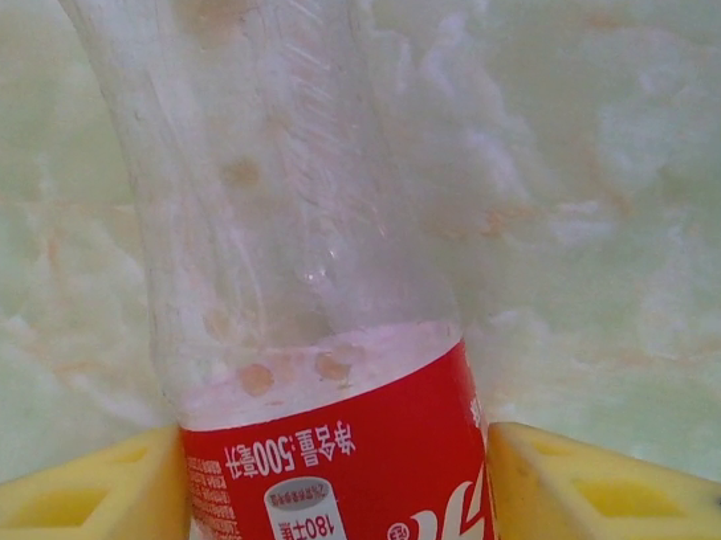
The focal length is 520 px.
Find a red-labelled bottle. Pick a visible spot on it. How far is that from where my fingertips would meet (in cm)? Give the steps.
Where the fingertips would meet: pixel (340, 450), depth ≈ 9.3 cm
Red-labelled bottle: pixel (301, 234), depth ≈ 15.3 cm
Ahead = object depth - fingertip depth = 15.3 - 9.3 = 6.0 cm
Right of the fingertips ≈ -1.0 cm
Down from the fingertips ≈ -4.0 cm
Total distance = √(ahead² + right² + down²) = √(6.0² + (-1.0)² + (-4.0)²) = 7.3 cm
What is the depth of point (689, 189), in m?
0.17
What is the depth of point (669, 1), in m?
0.17
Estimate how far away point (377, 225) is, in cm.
15.5
